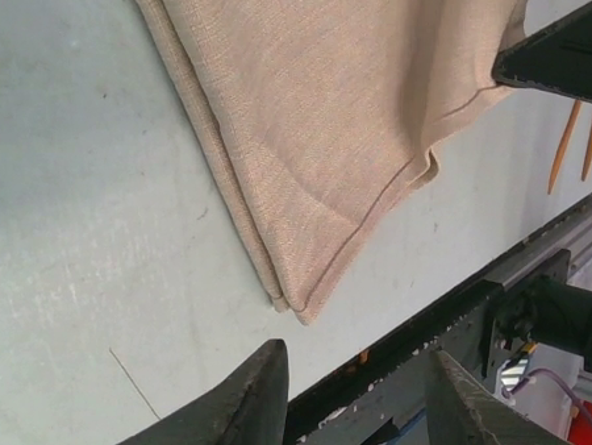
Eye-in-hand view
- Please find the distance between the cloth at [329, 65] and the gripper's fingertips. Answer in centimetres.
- Approx. 15.0 cm.
